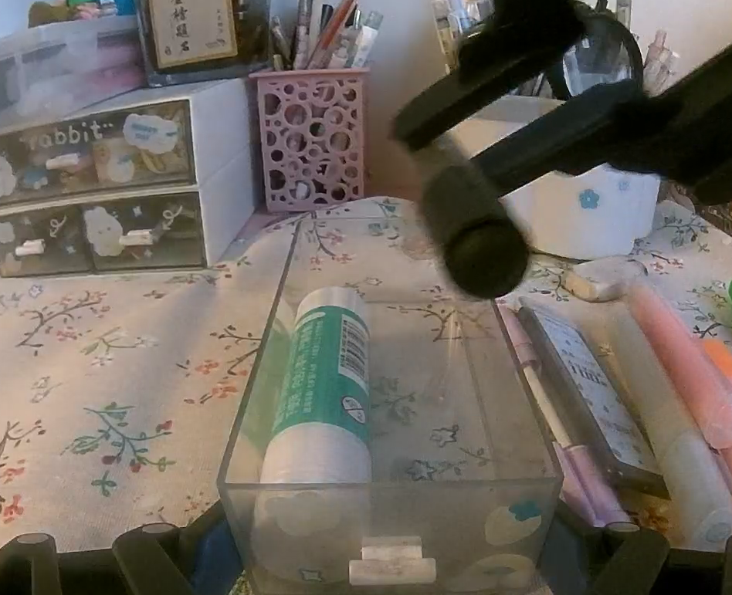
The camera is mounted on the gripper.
[request] How far does the camera sit from the spot at x=99, y=387?
[reply] Roughly 20.9 cm.
[request] Which is farther from the spot the photo was taken from, the spot at x=504, y=78 or the spot at x=599, y=289?
[reply] The spot at x=599, y=289.
[request] What's the range from the camera to the spot at x=61, y=255?
[reply] Roughly 30.2 cm.
[request] How far away does the spot at x=160, y=446 sit from the point where this was shot?
[reply] Roughly 18.2 cm.
[request] Camera-to-spot at x=71, y=533 range?
[reply] Roughly 14.5 cm.
[request] How far off is the spot at x=22, y=162 from whoever took this picture?
[reply] Roughly 27.7 cm.
[request] how far away is the spot at x=504, y=78 from the spot at x=160, y=446
[reply] Roughly 15.4 cm.
